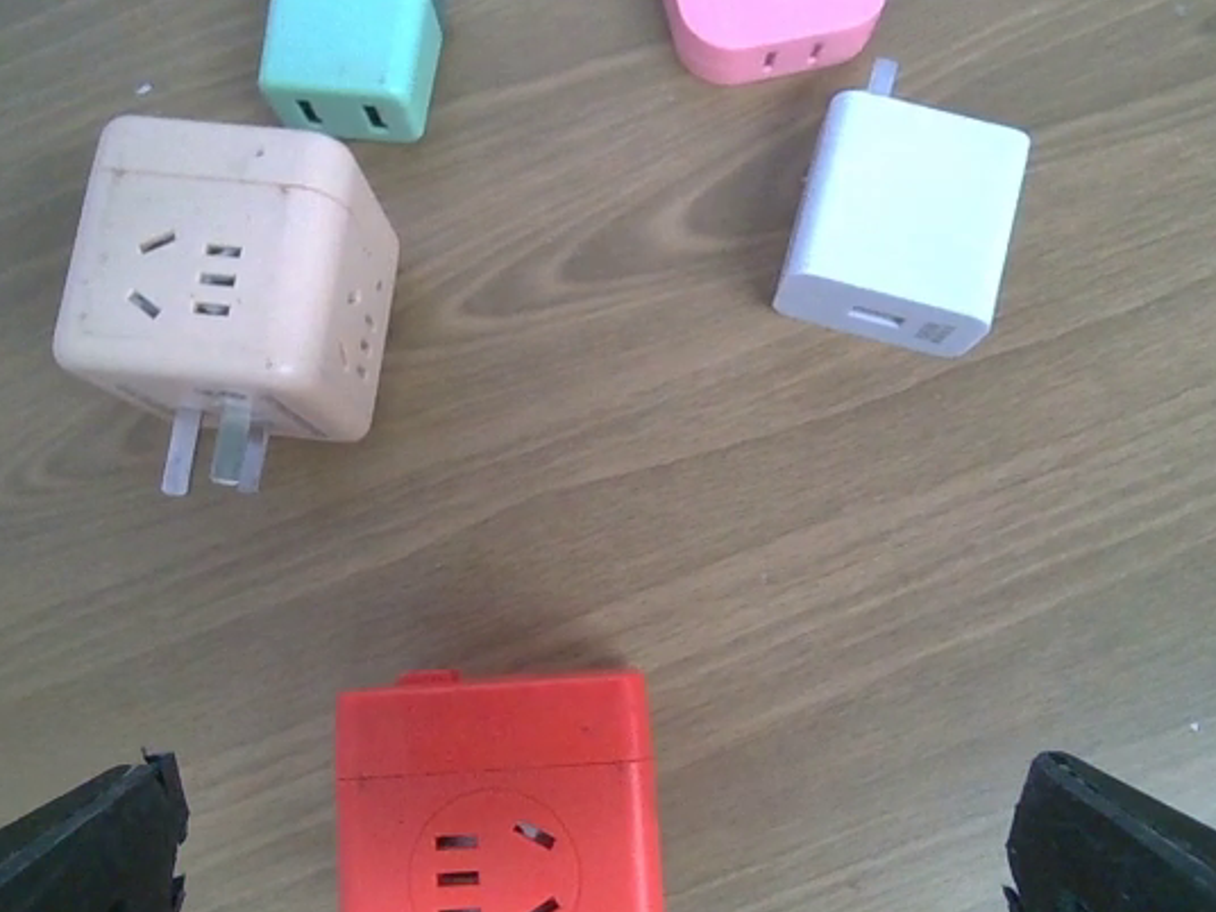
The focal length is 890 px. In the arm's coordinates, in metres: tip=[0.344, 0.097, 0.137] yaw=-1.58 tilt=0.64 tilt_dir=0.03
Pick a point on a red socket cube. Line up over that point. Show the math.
Red socket cube: pixel (500, 829)
Where the gripper would land: (605, 757)
Offset right in the image ≈ -0.019 m
Offset up in the image ≈ -0.012 m
Image right, in the arm's axes = (cos(yaw), sin(yaw)) = (cos(-1.58), sin(-1.58)) = (-0.009, -1.000)
Image up, in the arm's axes = (-sin(yaw), cos(yaw)) = (1.000, -0.009)
Move = offset right × image right + offset up × image up = -0.019 × (-0.009, -1.000) + (-0.012) × (1.000, -0.009) = (-0.012, 0.019) m
New position = tip + move = (0.344, 0.097) + (-0.012, 0.019) = (0.332, 0.116) m
Length of the move = √((-0.012)² + 0.019²) = 0.022 m
Already lined up (within 0.02 m)? 0.022 ≥ 0.02, so no
